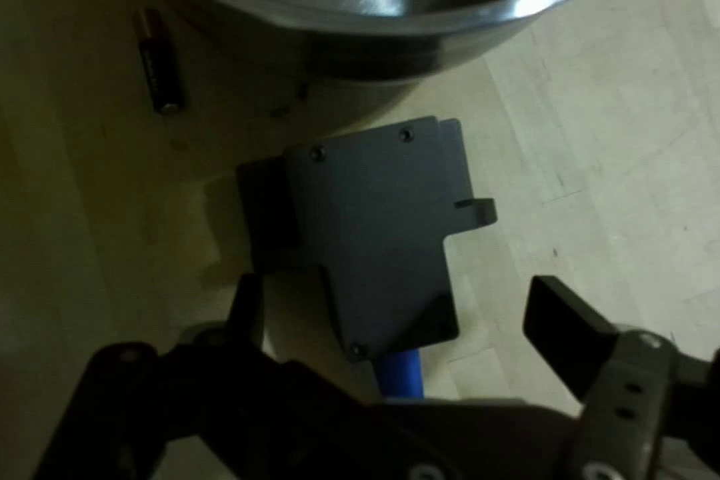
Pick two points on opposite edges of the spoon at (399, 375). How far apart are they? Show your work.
Physical size ≈ 1.9 cm
Opposite edges: (375, 378), (421, 373)
Apparent size = √((421 - 375)² + (378 - 373)²) = 46 px
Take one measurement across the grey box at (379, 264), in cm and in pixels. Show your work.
Physical size ≈ 8.6 cm
Opposite edges: (351, 133), (399, 351)
Apparent size = √((399 - 351)² + (351 - 133)²) = 223 px
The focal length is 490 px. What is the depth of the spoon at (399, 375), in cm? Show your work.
Depth = focal length × physical size / apparent size = 490 × 1.9 / 46 = 20.2 cm
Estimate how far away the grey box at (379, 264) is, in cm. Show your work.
Depth = focal length × physical size / apparent size = 490 × 8.6 / 223 = 18.9 cm
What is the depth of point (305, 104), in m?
0.240
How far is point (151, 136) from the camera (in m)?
0.237
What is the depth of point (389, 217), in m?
0.186
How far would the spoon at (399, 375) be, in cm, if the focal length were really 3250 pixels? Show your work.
Depth = focal length × physical size / apparent size = 3250 × 1.9 / 46 = 134.2 cm
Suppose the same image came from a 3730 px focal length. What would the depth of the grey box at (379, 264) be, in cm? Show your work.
Depth = focal length × physical size / apparent size = 3730 × 8.6 / 223 = 143.8 cm
